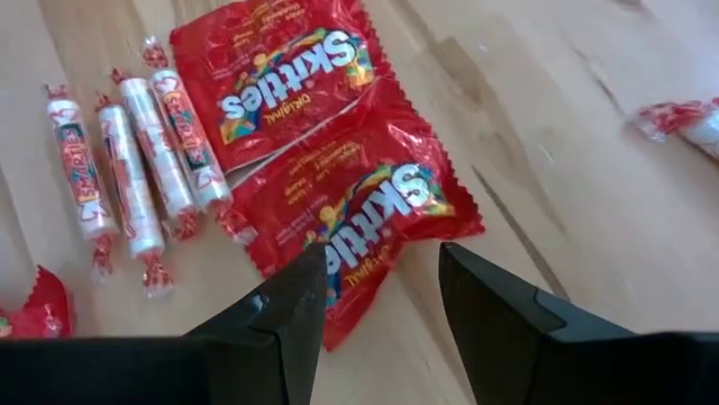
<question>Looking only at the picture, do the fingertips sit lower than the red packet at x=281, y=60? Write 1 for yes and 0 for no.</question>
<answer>1</answer>
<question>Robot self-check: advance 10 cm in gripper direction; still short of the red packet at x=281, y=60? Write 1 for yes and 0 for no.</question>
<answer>0</answer>
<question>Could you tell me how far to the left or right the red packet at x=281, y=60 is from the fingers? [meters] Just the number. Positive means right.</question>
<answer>-0.041</answer>
